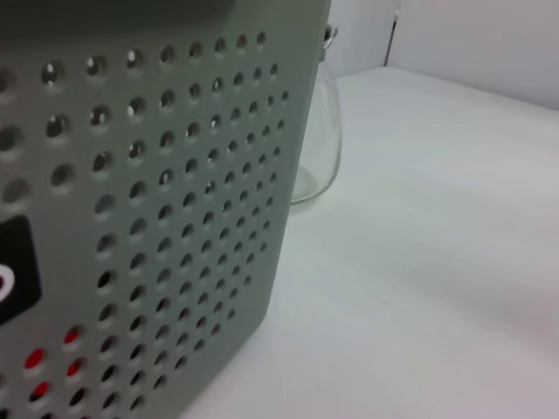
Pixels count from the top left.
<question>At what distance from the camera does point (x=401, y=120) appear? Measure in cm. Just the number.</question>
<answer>59.7</answer>
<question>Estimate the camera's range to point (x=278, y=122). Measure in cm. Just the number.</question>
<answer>18.2</answer>
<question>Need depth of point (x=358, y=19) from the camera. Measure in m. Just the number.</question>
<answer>0.727</answer>
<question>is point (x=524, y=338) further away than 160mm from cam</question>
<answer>yes</answer>
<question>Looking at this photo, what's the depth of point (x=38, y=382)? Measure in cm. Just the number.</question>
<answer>12.1</answer>
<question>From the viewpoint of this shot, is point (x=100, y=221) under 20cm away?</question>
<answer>yes</answer>
